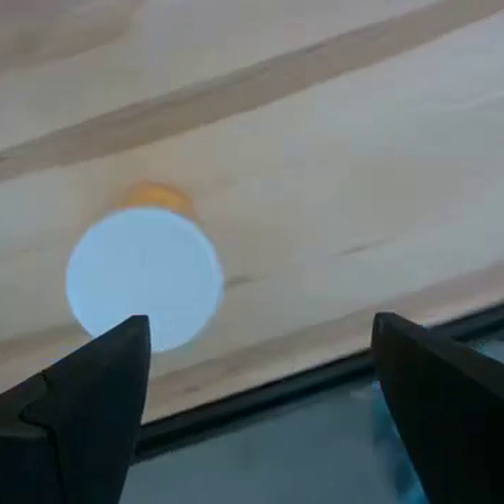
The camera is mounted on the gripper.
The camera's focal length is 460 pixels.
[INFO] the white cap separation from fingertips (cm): 4.1
